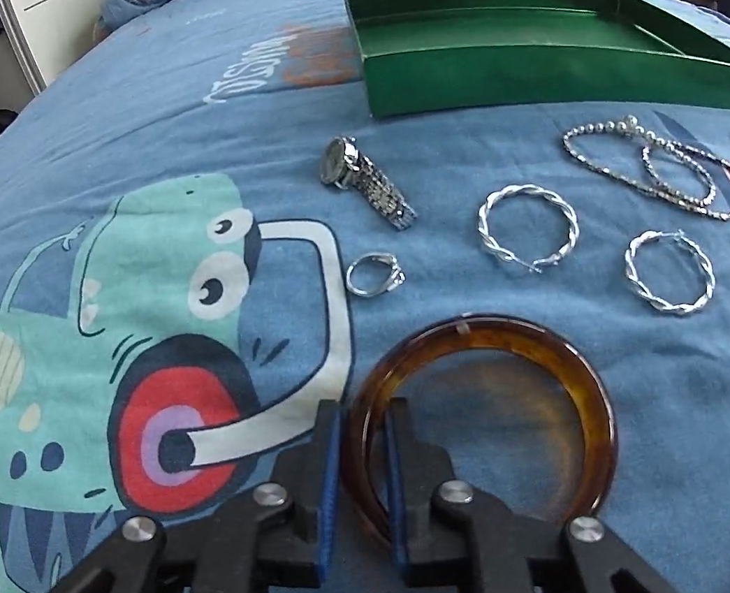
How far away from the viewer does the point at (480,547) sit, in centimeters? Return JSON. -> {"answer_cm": 6.2}
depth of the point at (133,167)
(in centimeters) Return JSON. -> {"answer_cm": 23.8}
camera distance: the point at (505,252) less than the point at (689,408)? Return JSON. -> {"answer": false}
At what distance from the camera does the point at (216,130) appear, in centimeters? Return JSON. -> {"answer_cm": 24.1}
